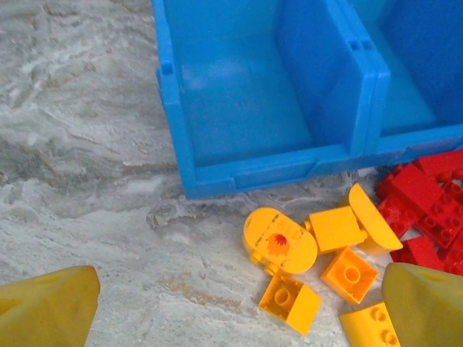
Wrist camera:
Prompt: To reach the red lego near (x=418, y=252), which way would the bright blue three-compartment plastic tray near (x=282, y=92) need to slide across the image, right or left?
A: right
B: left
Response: A

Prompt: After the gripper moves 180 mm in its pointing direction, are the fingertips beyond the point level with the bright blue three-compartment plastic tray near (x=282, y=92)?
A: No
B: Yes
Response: A

